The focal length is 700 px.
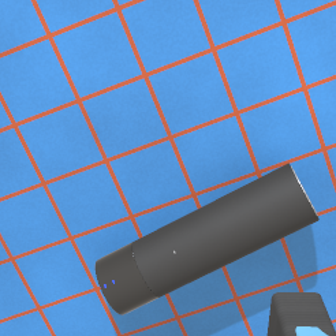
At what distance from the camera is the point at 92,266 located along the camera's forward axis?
220 mm

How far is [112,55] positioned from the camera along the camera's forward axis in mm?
191

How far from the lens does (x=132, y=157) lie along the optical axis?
204 mm

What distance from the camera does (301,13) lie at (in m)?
0.189

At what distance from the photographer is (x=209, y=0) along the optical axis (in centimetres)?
18.6

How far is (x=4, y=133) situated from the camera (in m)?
0.199

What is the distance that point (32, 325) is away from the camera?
228 mm
